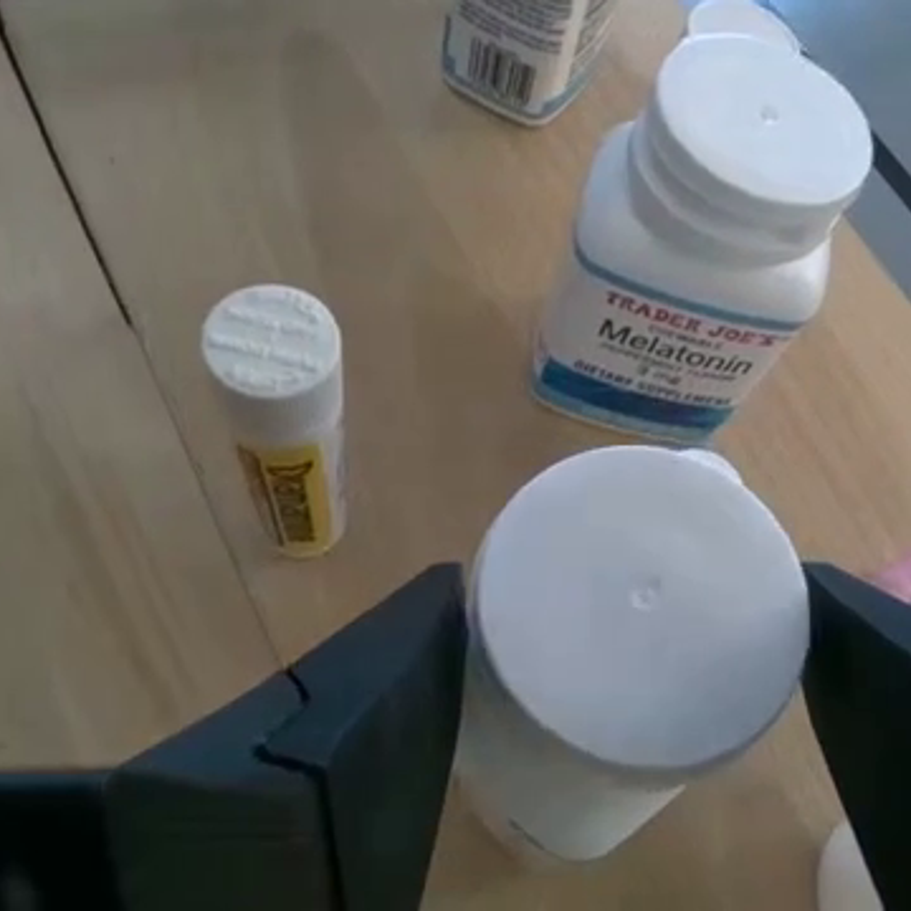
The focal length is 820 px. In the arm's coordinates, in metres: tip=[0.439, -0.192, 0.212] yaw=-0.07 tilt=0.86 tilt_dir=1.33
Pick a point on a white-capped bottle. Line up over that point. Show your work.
White-capped bottle: at (638, 631)
Spot straight below the gripper: (642, 596)
Error right in the image ≈ -0.005 m
Error up in the image ≈ -0.010 m
Image right, in the arm's axes = (cos(yaw), sin(yaw)) = (cos(-0.07), sin(-0.07)) = (0.998, -0.070)
Image up, in the arm's axes = (-sin(yaw), cos(yaw)) = (0.070, 0.998)
Move = error right * image right + error up * image up = -0.005 * (0.998, -0.070) + (-0.010) * (0.070, 0.998) = (-0.006, -0.010) m
New position = tip + move = (0.439, -0.192) + (-0.006, -0.010) = (0.433, -0.202) m
Distance to move = sqrt((-0.006)^2 + (-0.010)^2) = 0.012 m
Lined up before moving (within 0.02 m)? 0.012 < 0.02, so yes
